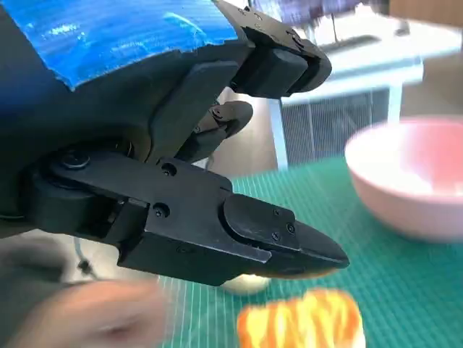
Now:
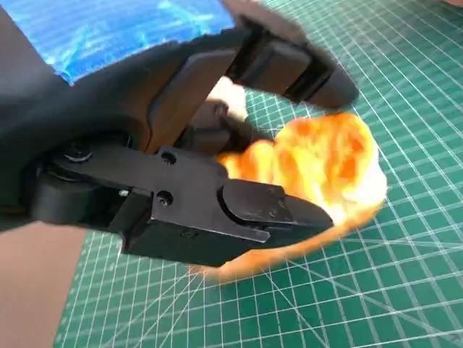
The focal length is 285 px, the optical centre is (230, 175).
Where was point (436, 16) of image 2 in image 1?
[384, 232]
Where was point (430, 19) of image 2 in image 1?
[381, 233]
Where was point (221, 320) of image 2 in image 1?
out of view
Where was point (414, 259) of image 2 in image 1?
out of view
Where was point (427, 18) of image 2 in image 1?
[380, 232]
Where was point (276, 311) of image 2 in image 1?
out of view
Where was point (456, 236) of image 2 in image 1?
out of view
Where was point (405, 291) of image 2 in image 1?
out of view
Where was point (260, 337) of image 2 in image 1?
out of view
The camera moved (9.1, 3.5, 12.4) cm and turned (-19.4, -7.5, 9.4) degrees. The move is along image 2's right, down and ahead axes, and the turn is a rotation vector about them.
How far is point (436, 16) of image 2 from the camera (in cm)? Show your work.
In image 1: (384, 232)
Lens distortion: small
Corrected for the turn = (384, 232) rotated by (19.4, 7.5, -9.4) degrees = (437, 104)
Parallax in y = 104 - 16 = 88 px
Pixels from centre = 104 - 175 = -71 px
Depth = (focal length × move down - pixels from centre × move ahead) / parallax = (285 × 3.5 - (-71) × 12.4) / 88 = (997.5 - (-880.4)) / 88 = 1877.9 / 88 = 21.3 cm
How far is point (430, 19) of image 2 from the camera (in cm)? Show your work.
In image 1: (381, 233)
Lens distortion: small
Corrected for the turn = (381, 233) rotated by (19.4, 7.5, -9.4) degrees = (433, 105)
Parallax in y = 105 - 19 = 86 px
Pixels from centre = 105 - 175 = -70 px
Depth = (focal length × move down - pixels from centre × move ahead) / parallax = (285 × 3.5 - (-70) × 12.4) / 86 = (997.5 - (-868)) / 86 = 1865.5 / 86 = 21.7 cm
